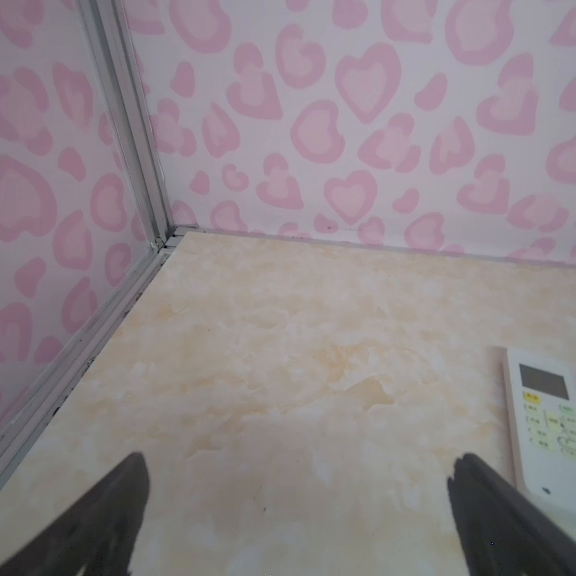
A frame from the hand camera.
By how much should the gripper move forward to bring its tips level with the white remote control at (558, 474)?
3.3 inches.

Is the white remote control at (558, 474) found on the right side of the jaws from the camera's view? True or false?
True.

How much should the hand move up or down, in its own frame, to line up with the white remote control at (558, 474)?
Down by 4.9 inches.

